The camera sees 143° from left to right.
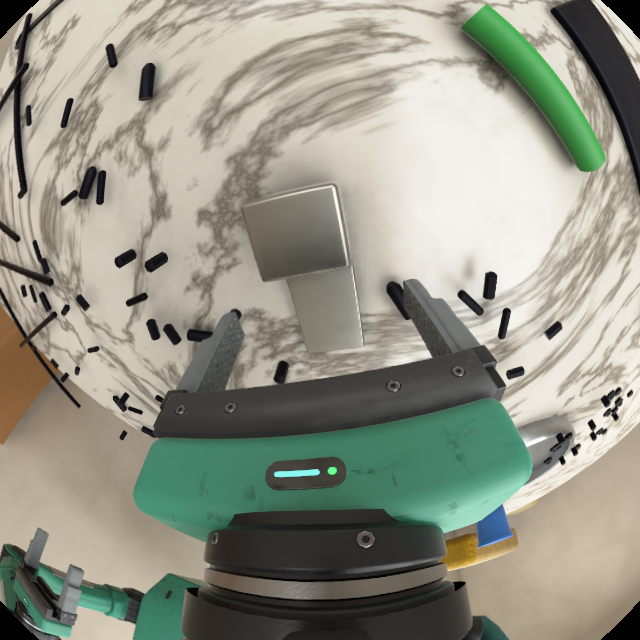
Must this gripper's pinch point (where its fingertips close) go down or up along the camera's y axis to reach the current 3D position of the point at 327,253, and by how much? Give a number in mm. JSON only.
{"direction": "up", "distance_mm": 26}

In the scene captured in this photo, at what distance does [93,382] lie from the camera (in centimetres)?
31.7

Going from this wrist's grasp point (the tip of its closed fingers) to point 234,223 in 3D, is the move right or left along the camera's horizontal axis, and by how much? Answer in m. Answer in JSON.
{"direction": "left", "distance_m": 0.062}

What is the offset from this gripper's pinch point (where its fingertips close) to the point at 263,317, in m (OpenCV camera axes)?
(-0.047, 0.005, 0.048)

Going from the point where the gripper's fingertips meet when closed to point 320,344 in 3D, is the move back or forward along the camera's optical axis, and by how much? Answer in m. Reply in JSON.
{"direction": "forward", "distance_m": 0.048}

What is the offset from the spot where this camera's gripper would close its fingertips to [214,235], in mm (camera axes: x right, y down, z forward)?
(-80, -57, 11)

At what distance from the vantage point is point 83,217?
16.5 centimetres

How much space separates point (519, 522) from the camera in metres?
1.225

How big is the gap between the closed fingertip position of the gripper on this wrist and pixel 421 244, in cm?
8.6

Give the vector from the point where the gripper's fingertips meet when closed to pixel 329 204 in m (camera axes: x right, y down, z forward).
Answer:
(0.005, -0.047, -0.053)

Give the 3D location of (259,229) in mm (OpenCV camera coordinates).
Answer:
(-30, -45, 120)

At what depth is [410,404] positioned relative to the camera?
63 mm

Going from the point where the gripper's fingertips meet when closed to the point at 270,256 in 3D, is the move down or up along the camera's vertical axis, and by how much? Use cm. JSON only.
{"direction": "up", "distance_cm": 2.5}

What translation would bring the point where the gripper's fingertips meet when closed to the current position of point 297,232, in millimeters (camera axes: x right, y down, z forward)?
(-11, -35, -45)

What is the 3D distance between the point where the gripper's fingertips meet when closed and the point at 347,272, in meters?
0.035

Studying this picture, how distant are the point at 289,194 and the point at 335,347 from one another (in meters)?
0.134

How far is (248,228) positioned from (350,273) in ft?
0.268

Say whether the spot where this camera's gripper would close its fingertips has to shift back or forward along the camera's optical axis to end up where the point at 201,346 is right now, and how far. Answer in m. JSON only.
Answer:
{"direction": "back", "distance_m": 0.031}

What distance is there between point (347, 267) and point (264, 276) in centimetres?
4.4

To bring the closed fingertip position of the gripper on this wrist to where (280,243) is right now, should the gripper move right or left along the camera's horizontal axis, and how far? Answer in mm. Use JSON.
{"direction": "left", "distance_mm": 20}
